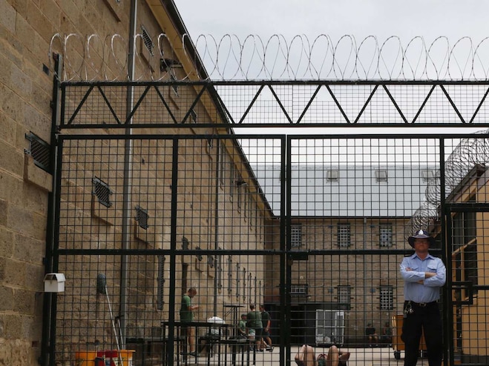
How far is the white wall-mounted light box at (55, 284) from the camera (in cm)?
882.8
